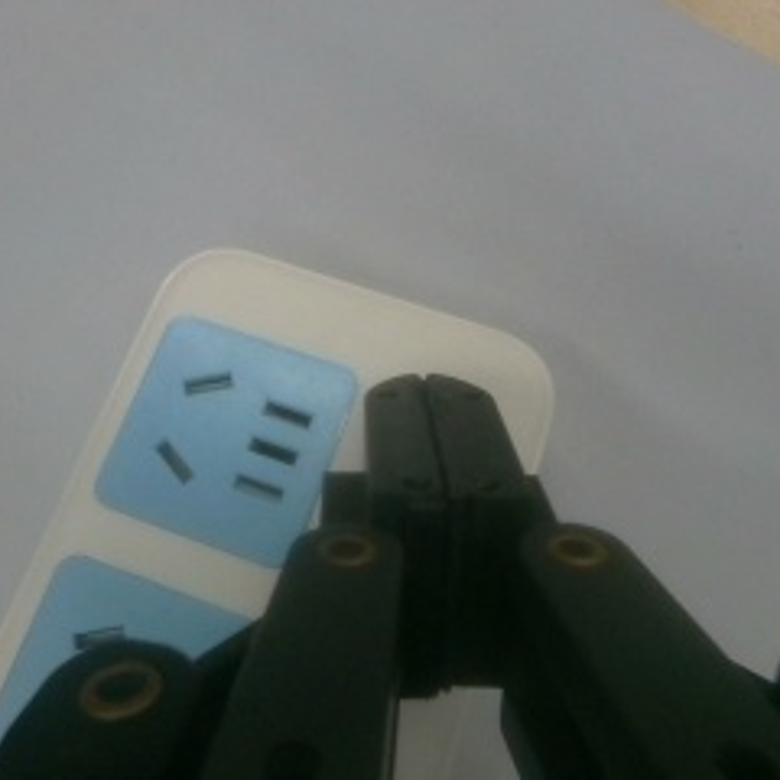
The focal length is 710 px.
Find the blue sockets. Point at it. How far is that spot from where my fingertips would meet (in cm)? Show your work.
Where the fingertips would meet: at (415, 444), depth ≈ 11.2 cm
Blue sockets: at (225, 427), depth ≈ 11.5 cm
Forward = object depth - fingertip depth = 11.5 - 11.2 = 0.3 cm
Right of the fingertips ≈ -3.0 cm
Down from the fingertips ≈ -0.2 cm
Straight-line distance = √(forward² + right² + down²) = √(0.3² + (-3.0)² + (-0.2)²) = 3.0 cm
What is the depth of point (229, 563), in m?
0.11
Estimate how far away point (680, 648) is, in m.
0.06
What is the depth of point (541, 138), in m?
0.16
